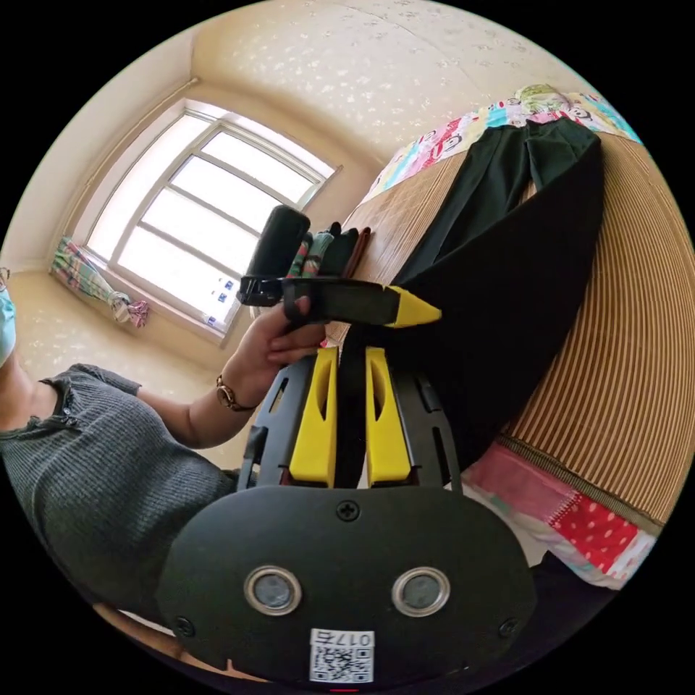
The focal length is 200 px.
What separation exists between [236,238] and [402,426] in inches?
78.11

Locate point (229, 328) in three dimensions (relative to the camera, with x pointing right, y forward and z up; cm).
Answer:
(-100.0, 151.7, 22.4)

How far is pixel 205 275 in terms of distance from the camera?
1412 mm

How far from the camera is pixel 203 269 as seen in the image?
54.91 inches

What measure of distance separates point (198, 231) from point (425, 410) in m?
2.125

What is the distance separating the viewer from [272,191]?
142.4 cm

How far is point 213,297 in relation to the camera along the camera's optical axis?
4.835 feet

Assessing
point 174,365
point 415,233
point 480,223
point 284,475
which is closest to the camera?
point 284,475

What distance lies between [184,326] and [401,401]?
1888mm

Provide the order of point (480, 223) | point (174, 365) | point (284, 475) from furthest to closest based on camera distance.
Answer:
point (174, 365) → point (480, 223) → point (284, 475)

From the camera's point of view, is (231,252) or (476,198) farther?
(231,252)

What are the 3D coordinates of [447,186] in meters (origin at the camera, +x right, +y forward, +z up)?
(0.286, 0.430, 0.490)

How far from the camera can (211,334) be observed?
1.454m

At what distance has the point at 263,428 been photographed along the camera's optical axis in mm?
73

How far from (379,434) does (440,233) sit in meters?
0.455

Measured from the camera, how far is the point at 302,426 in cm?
7.3

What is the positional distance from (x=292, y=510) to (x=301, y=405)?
0.044m

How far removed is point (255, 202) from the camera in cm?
140.8

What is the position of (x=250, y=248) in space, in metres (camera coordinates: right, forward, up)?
(-0.866, 1.518, 0.929)

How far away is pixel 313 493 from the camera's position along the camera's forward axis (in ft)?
0.157

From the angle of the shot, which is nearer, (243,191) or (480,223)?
(480,223)

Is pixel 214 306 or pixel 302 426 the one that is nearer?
pixel 302 426

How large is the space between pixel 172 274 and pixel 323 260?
165.5cm
